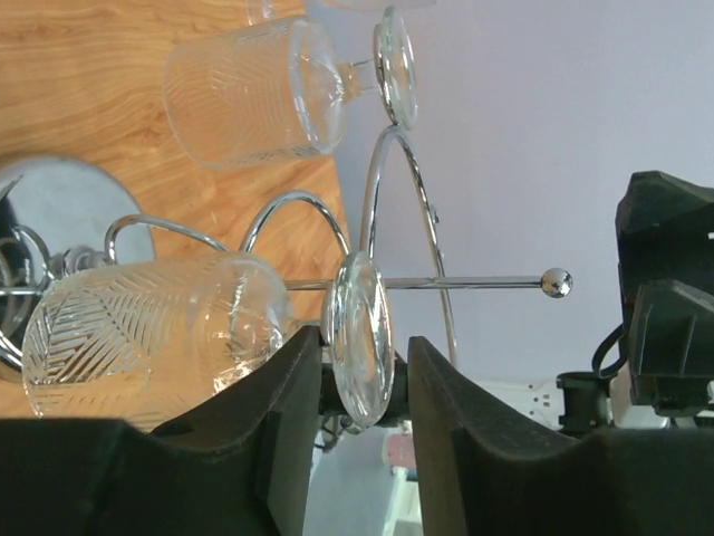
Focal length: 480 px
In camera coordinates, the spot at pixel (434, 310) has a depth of 97.0 centimeters.
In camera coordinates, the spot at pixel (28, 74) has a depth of 30.2 centimeters.
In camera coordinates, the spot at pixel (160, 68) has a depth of 41.6 centimeters.
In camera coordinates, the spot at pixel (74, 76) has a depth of 33.4 centimeters.
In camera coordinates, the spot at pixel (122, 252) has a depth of 34.9 centimeters.
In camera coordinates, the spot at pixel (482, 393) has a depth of 9.0 centimeters.
